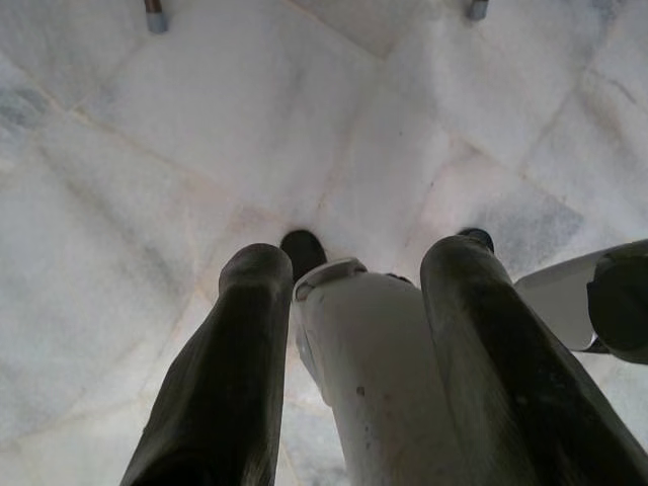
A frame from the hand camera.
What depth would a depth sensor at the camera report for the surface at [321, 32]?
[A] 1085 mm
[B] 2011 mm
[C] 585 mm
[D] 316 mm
C
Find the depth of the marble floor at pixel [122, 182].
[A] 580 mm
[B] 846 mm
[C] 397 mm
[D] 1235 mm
A
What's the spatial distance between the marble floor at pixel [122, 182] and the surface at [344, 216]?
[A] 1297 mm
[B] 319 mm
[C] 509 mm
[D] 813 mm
B
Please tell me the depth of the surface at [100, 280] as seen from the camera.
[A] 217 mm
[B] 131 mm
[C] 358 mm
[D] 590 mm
D
